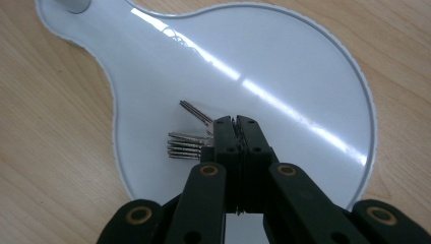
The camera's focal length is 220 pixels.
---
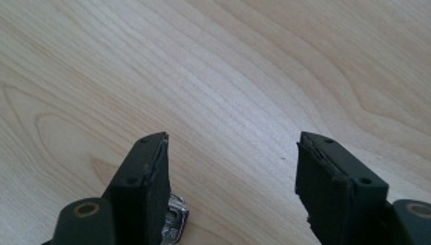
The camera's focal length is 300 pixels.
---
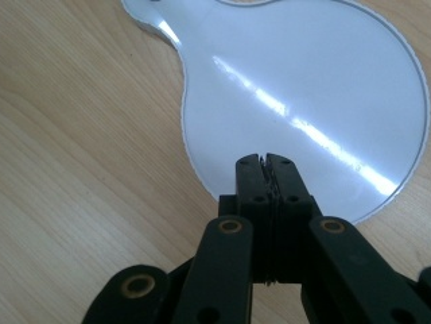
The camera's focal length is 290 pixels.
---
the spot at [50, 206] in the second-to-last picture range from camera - 0.161 m.
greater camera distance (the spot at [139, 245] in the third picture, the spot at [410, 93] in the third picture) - The spot at [139, 245] in the third picture.
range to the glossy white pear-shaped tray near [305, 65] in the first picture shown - 0.141 m.
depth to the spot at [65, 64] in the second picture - 0.179 m.
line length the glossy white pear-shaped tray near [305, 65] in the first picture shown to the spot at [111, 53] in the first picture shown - 0.129 m.
